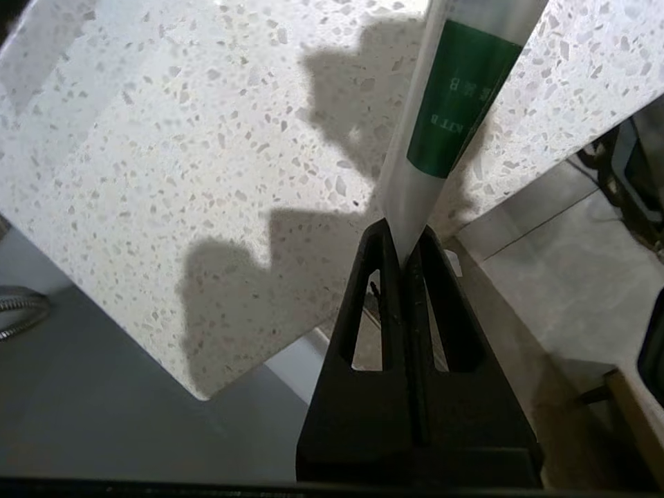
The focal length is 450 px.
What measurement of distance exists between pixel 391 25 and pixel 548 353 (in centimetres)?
125.1

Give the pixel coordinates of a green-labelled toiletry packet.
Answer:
(449, 104)

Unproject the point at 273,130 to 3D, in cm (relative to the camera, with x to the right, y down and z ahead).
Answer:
(-2.2, -4.6, 17.9)

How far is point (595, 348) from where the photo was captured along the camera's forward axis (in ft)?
3.851

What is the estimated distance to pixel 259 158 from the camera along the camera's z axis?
0.607ft

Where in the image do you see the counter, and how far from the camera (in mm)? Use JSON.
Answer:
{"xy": [159, 172], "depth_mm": 198}

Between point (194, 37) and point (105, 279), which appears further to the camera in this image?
point (105, 279)

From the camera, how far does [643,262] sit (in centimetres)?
105.0

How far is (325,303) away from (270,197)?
0.177 ft

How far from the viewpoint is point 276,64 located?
16.8 centimetres

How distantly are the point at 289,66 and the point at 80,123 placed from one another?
3.76 inches

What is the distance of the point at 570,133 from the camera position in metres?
0.156

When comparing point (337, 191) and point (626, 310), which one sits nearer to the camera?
point (337, 191)

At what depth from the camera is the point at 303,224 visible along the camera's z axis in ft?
0.630

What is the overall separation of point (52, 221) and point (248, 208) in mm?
100

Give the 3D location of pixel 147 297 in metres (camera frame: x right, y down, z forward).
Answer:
(-0.089, 0.024, 0.227)

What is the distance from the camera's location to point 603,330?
3.765ft

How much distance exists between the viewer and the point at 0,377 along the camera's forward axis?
0.643 m

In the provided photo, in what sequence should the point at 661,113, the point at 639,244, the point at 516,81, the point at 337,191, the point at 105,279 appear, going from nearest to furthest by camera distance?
the point at 516,81, the point at 337,191, the point at 105,279, the point at 661,113, the point at 639,244
